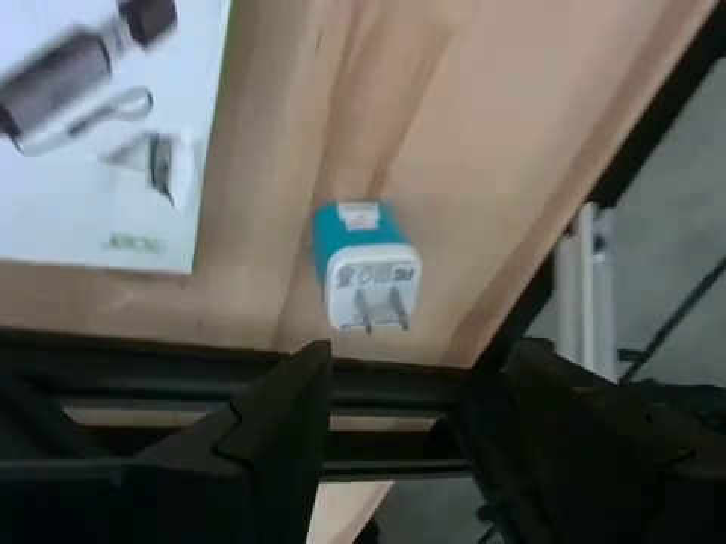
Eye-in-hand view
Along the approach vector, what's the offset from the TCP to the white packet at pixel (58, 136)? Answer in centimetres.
4.3
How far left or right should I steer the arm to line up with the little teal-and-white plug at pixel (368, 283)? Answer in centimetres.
left 1.4
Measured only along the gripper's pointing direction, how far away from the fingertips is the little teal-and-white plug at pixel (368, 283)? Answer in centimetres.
6.2
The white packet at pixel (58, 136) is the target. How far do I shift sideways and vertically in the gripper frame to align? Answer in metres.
left 0.099 / up 0.046
